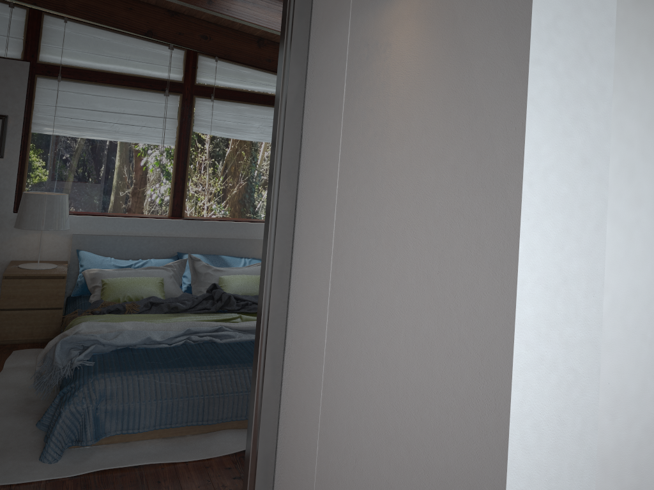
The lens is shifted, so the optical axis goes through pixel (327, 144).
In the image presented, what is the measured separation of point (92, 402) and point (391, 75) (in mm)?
2475

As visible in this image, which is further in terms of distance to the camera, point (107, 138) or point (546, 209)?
point (107, 138)

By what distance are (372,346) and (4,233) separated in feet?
15.0

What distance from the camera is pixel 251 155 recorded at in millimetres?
5674

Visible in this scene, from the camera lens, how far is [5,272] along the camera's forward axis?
413 centimetres

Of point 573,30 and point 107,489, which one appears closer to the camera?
point 573,30

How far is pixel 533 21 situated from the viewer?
728mm

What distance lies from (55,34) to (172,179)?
166 centimetres

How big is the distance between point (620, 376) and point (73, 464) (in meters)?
2.34

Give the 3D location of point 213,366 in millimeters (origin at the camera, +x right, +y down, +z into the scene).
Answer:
(-630, 1239, 3099)

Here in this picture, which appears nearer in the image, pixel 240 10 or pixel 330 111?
pixel 330 111

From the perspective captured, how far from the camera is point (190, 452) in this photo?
2.72m

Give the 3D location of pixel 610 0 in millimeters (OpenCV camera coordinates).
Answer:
(402, -203, 790)

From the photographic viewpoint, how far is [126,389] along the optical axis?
2808 mm

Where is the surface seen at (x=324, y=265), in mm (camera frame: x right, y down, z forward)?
(-6, 269, 1231)

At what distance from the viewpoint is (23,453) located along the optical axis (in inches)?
101

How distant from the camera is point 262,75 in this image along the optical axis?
5720mm

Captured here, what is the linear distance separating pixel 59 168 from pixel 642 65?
4698 millimetres

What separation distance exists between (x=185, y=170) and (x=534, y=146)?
16.2 feet

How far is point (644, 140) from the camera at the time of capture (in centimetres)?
162

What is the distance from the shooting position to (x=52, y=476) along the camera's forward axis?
7.92 ft

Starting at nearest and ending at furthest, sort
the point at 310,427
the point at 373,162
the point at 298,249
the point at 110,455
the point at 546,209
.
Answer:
the point at 546,209 → the point at 373,162 → the point at 310,427 → the point at 298,249 → the point at 110,455

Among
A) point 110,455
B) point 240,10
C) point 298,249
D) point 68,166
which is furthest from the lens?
point 68,166
